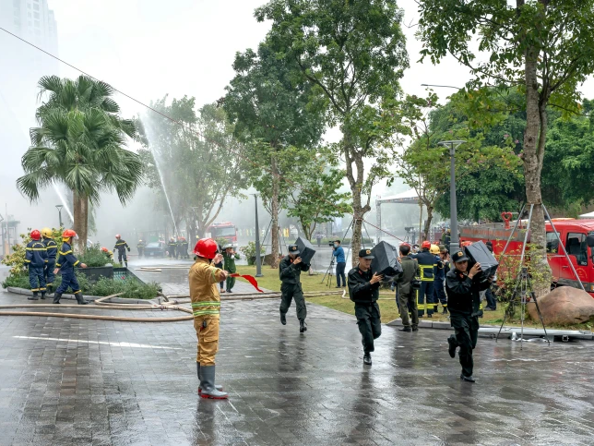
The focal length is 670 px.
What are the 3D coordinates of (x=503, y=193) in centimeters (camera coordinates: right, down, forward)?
(1208, -173, 3931)

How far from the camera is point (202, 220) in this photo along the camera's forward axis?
53.3m

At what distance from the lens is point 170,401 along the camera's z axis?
22.1 ft

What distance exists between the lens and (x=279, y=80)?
30.3 m

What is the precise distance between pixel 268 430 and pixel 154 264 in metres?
34.4

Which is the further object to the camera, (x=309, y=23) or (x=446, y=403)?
(x=309, y=23)

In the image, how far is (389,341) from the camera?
11565 mm

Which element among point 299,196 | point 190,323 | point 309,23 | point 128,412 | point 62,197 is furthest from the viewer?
point 62,197

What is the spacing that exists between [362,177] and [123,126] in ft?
29.8

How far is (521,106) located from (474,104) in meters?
1.38

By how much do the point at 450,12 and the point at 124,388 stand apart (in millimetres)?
9951

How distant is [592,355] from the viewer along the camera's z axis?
10.3m

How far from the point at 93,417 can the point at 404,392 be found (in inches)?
131

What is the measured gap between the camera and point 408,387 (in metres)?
7.71

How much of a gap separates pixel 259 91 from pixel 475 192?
52.2 feet

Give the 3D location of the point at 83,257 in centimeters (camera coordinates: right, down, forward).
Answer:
(-639, 102, 1982)

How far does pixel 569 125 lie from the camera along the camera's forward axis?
117 feet

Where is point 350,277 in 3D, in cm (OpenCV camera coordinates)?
(75, 76, 928)

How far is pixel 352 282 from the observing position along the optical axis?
364 inches

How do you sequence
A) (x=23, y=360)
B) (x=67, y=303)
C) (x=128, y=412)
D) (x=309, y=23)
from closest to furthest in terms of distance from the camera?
(x=128, y=412) < (x=23, y=360) < (x=67, y=303) < (x=309, y=23)

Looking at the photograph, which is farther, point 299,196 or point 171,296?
point 299,196

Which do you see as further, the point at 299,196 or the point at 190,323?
the point at 299,196

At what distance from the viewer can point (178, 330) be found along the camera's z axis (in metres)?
12.1
